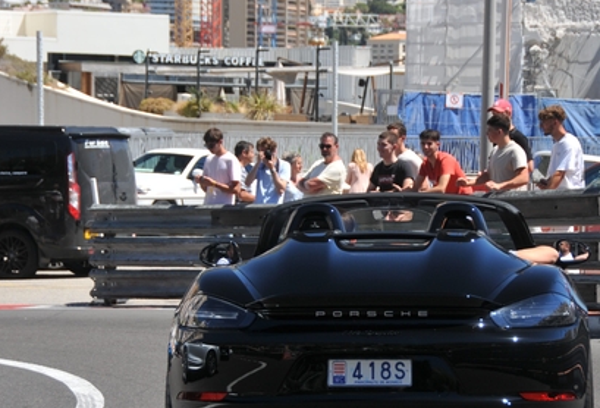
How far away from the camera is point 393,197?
6.84 metres

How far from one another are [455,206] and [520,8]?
1506 inches

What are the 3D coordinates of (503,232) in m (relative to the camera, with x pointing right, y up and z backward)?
(1.08, -0.15, -7.24)

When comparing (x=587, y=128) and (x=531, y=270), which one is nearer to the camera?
(x=531, y=270)

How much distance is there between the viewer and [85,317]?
13.0 metres

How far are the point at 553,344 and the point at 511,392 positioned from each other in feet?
0.86

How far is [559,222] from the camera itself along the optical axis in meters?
12.0

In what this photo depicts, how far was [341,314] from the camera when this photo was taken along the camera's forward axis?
5.33 meters

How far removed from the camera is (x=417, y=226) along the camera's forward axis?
682 centimetres

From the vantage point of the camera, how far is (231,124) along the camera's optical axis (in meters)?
46.8

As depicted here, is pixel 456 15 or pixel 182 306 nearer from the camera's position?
pixel 182 306

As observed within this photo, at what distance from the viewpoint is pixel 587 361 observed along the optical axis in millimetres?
5520

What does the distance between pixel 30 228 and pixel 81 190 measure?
2.75ft

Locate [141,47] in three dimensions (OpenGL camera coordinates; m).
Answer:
(-8.46, 8.35, -74.21)

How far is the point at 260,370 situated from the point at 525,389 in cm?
103

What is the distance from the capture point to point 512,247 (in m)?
6.91

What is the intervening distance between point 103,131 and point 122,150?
426 mm

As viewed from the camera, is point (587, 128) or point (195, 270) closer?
point (195, 270)

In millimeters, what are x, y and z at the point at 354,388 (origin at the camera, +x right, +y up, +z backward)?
(208, -707, -5251)

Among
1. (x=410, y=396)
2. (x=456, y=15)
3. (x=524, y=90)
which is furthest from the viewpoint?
(x=524, y=90)

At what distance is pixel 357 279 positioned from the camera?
5485mm

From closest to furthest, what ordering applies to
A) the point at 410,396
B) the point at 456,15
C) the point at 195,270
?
1. the point at 410,396
2. the point at 195,270
3. the point at 456,15

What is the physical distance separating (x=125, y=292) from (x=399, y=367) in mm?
8970
